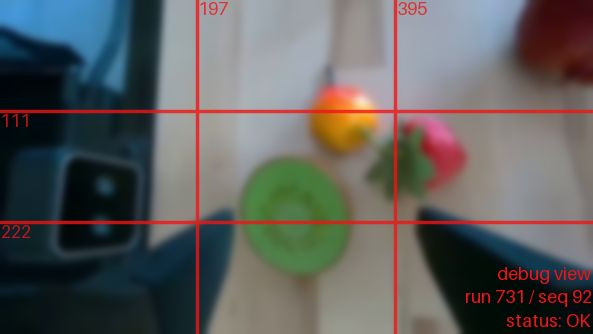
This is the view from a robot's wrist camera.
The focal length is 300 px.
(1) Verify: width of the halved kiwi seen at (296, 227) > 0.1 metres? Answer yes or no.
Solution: No.
